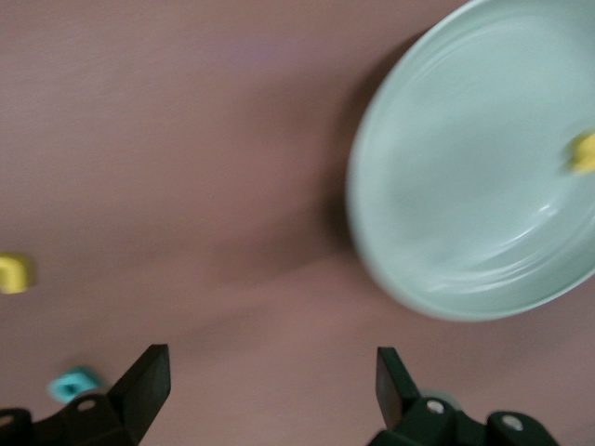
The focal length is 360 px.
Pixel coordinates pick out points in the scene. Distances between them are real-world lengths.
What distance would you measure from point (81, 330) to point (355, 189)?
20.7cm

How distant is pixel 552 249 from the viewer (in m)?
0.251

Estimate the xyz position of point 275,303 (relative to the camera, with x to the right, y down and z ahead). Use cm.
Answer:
(-1.7, 5.5, 25.2)

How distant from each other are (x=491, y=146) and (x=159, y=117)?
200mm

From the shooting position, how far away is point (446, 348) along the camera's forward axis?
0.933 ft

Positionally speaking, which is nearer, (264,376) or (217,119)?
(217,119)

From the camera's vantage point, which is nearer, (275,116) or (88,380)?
(275,116)

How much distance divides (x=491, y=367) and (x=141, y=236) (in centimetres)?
29.1

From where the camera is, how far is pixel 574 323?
0.947 ft

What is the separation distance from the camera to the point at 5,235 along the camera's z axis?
21.5 centimetres

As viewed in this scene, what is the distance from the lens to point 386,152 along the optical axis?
213mm

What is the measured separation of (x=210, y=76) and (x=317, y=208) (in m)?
0.099

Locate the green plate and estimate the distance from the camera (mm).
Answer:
(465, 186), 231 mm

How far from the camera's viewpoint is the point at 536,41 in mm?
201

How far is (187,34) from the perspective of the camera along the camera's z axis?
18.7 centimetres

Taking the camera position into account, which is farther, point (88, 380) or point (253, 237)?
point (88, 380)

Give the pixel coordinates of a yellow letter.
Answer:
(585, 151)

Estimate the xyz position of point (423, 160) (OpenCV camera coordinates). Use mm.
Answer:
(76, -40, 221)

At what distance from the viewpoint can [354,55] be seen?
7.82 inches
